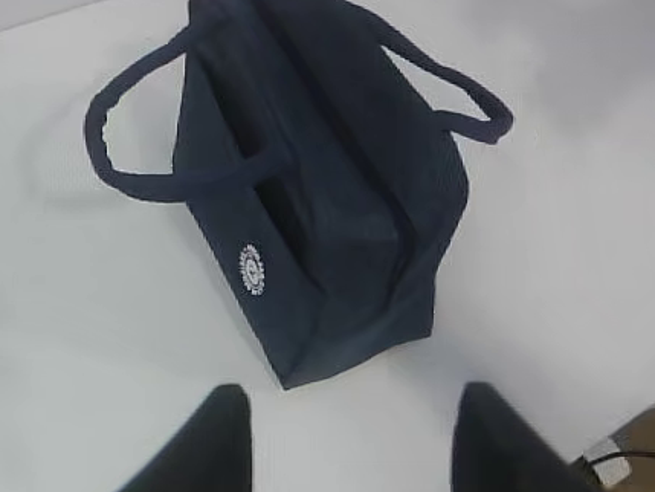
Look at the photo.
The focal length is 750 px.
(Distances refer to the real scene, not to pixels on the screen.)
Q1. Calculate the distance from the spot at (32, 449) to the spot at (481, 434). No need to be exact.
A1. About 15 inches

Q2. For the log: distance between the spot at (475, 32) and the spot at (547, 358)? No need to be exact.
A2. About 12 inches

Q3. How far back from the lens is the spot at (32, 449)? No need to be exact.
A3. About 16 inches

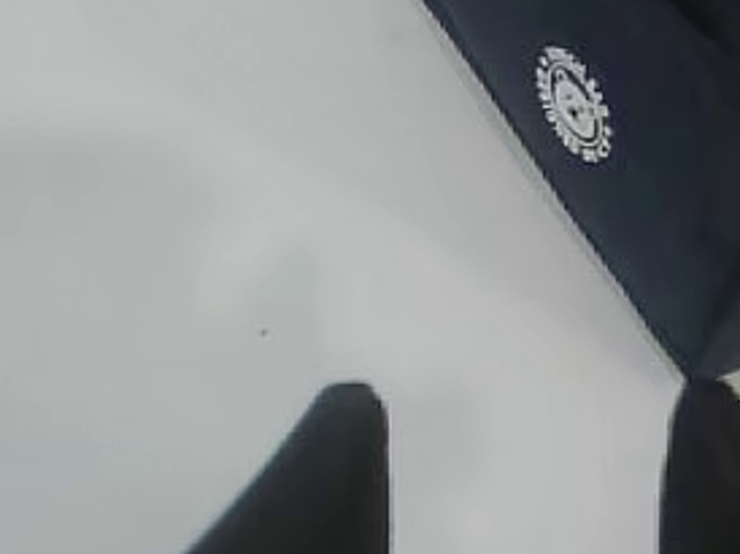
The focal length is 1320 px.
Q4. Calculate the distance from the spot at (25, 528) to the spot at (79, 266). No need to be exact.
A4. About 3 inches

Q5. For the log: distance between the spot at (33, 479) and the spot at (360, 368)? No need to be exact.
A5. About 3 inches

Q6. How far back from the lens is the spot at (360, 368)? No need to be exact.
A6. About 13 inches

